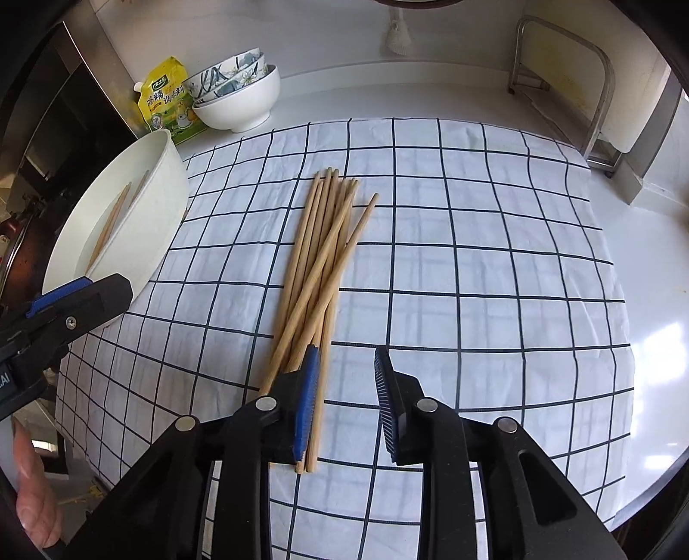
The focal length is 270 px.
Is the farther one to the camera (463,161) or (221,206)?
(221,206)

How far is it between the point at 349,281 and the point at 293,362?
0.069 meters

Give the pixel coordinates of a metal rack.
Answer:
(560, 86)

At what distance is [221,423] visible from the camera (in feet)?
0.240

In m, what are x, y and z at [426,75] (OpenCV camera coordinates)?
(0.129, -0.354, 0.305)

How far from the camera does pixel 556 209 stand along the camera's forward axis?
185 mm

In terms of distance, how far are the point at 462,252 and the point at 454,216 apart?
0.036 m

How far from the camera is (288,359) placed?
168 millimetres

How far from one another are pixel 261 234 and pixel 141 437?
0.225 meters

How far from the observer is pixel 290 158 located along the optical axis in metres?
0.258

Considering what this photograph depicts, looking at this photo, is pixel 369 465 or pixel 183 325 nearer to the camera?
pixel 369 465

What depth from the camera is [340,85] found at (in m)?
0.336

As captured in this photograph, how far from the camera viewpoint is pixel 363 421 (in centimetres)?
15.0

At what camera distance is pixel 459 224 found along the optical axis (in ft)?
0.639

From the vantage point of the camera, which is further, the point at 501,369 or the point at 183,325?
the point at 183,325

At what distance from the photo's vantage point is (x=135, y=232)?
0.584 feet

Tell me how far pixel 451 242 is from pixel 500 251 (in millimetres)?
41

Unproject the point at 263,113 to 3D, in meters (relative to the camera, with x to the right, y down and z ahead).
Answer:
(-0.118, -0.259, 0.303)

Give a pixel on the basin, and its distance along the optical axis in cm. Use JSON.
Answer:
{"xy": [142, 224], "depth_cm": 18.4}
